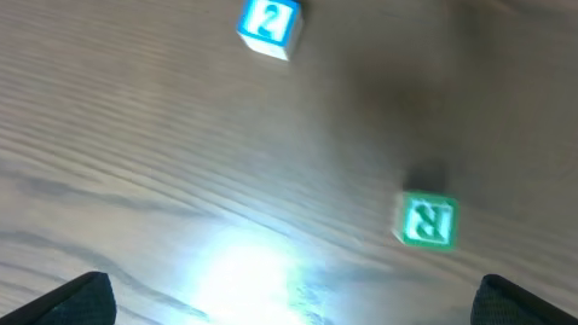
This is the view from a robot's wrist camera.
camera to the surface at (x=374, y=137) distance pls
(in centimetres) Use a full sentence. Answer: Looking through the camera, the surface at (x=374, y=137) is about 26.2 centimetres away.
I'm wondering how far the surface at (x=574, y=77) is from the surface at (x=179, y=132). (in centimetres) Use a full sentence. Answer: The vector from the surface at (x=179, y=132) to the surface at (x=574, y=77) has a length of 26.4 centimetres.
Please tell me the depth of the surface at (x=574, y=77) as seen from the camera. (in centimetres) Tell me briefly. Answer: The surface at (x=574, y=77) sits 24.7 centimetres from the camera.
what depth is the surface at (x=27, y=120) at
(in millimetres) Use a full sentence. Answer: The camera sees the surface at (x=27, y=120) at a depth of 294 millimetres.
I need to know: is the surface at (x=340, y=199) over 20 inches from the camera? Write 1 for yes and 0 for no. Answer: 0
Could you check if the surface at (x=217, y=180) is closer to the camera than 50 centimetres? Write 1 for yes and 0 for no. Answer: 1
